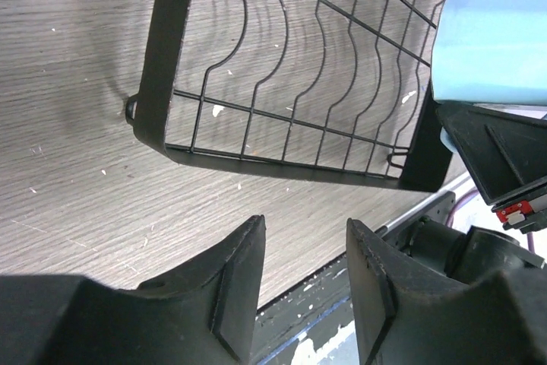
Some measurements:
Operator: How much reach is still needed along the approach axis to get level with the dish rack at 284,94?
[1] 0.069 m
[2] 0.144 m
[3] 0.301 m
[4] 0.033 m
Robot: 2
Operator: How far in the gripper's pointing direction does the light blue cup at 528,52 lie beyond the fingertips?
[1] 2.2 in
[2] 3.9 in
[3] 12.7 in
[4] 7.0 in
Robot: 2
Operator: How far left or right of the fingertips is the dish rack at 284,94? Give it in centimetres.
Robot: left 1.8 cm
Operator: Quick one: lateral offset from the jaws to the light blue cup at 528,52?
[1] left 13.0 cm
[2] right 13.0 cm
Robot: 2
